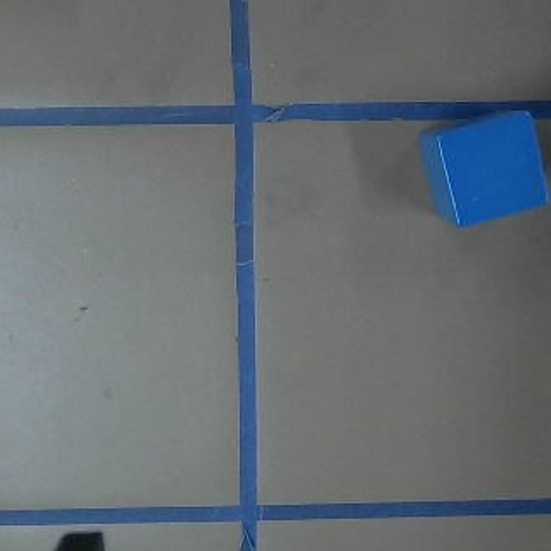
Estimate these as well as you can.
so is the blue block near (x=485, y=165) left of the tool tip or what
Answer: no
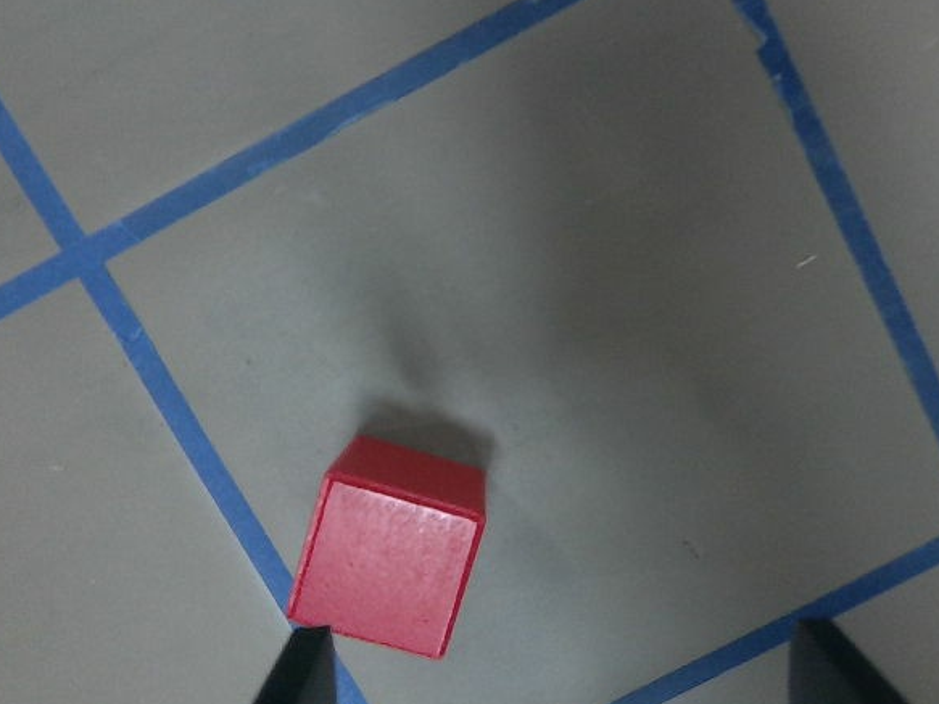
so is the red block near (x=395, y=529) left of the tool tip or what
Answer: yes
